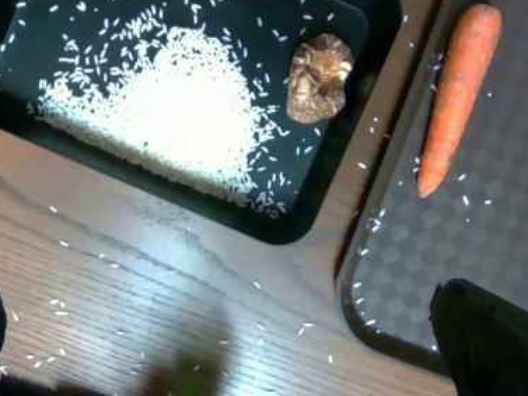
Question: the depth at the orange carrot, in metres?
Answer: Somewhere near 0.301 meters.

Question: How long is the orange carrot at its longest point, in metres?
Answer: Around 0.134 meters long.

Question: Teleop here, how wide is the orange carrot so I can set the jaws, in metres?
Answer: I'd put it at 0.025 meters.

